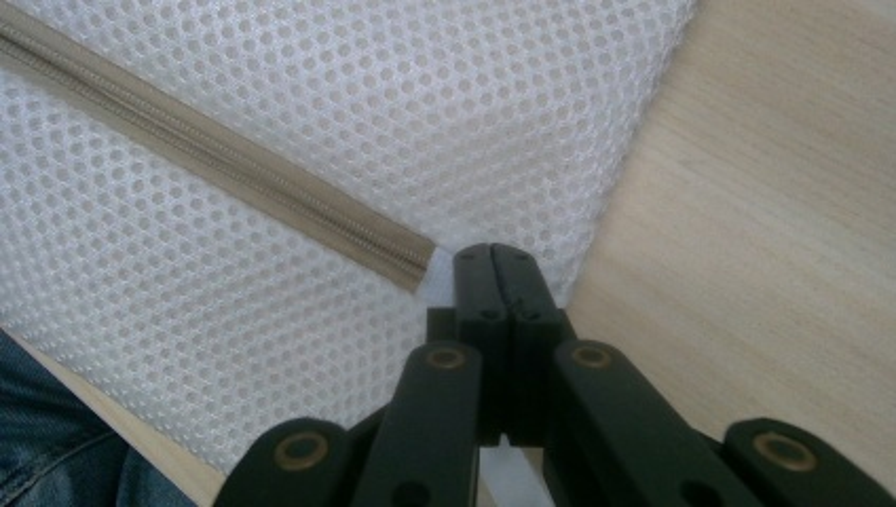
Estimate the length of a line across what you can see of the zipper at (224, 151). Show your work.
Actual size ≈ 1.6 cm
Edge pixels: (207, 183), (236, 132)
Apparent size = √((236 − 207)² + (183 − 132)²) = 59 px
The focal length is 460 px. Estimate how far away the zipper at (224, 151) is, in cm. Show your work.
Depth = focal length × actual size / apparent size = 460 × 1.6 / 59 = 12.5 cm
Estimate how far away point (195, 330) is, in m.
0.121
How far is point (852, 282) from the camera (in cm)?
10.2
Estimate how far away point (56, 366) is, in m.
0.135
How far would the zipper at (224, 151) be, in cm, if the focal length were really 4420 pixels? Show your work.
Depth = focal length × actual size / apparent size = 4420 × 1.6 / 59 = 119.9 cm
